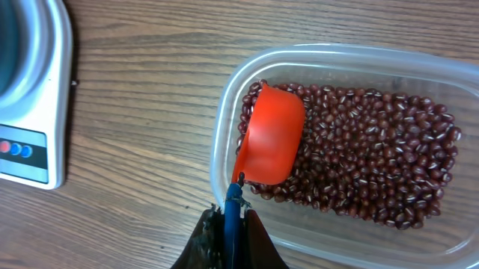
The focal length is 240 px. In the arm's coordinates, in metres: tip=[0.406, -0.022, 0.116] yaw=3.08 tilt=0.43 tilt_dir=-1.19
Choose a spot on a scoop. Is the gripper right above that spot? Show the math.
Scoop: at (270, 144)
Spot straight below the gripper: (237, 222)
Error right in the picture ~ 0.009 m
Error up in the picture ~ 0.026 m
Picture right, in the arm's axes = (cos(yaw), sin(yaw)) = (cos(3.08), sin(3.08)) = (-0.998, 0.062)
Picture up, in the arm's axes = (-sin(yaw), cos(yaw)) = (-0.062, -0.998)
Move = error right * picture right + error up * picture up = 0.009 * (-0.998, 0.062) + 0.026 * (-0.062, -0.998) = (-0.011, -0.025) m
New position = tip + move = (0.406, -0.022) + (-0.011, -0.025) = (0.395, -0.047) m
Length of the move = sqrt((-0.011)**2 + (-0.025)**2) = 0.027 m
Lined up (within 0.02 m)? 0.027 >= 0.02, so no
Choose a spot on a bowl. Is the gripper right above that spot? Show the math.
Bowl: at (343, 239)
Spot straight below the gripper: (237, 222)
Error right in the picture ~ 0.067 m
Error up in the picture ~ -0.059 m
Picture right, in the arm's axes = (cos(yaw), sin(yaw)) = (cos(3.08), sin(3.08)) = (-0.998, 0.062)
Picture up, in the arm's axes = (-sin(yaw), cos(yaw)) = (-0.062, -0.998)
Move = error right * picture right + error up * picture up = 0.067 * (-0.998, 0.062) + (-0.059) * (-0.062, -0.998) = (-0.063, 0.063) m
New position = tip + move = (0.406, -0.022) + (-0.063, 0.063) = (0.343, 0.041) m
Length of the move = sqrt((-0.063)**2 + 0.063**2) = 0.089 m
Lined up (within 0.02 m)? 0.089 >= 0.02, so no
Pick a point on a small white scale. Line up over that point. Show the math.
Small white scale: at (34, 92)
Spot straight below the gripper: (237, 222)
Error right in the picture ~ -0.225 m
Error up in the picture ~ 0.068 m
Picture right, in the arm's axes = (cos(yaw), sin(yaw)) = (cos(3.08), sin(3.08)) = (-0.998, 0.062)
Picture up, in the arm's axes = (-sin(yaw), cos(yaw)) = (-0.062, -0.998)
Move = error right * picture right + error up * picture up = -0.225 * (-0.998, 0.062) + 0.068 * (-0.062, -0.998) = (0.220, -0.082) m
New position = tip + move = (0.406, -0.022) + (0.220, -0.082) = (0.626, -0.104) m
Length of the move = sqrt(0.220**2 + (-0.082)**2) = 0.235 m
Lined up before the move (within 0.02 m)? 0.235 >= 0.02, so no
